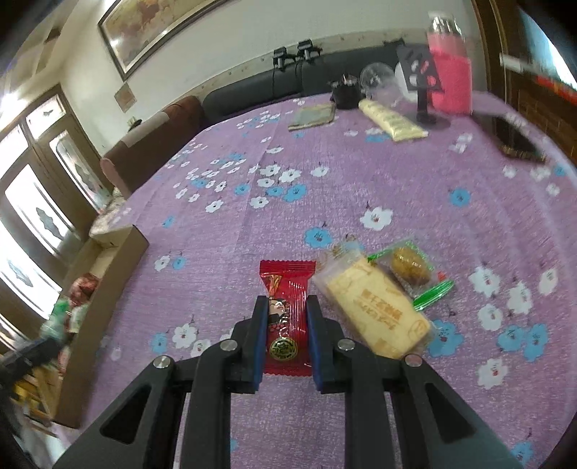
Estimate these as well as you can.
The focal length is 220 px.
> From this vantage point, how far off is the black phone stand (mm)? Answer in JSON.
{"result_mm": 235}
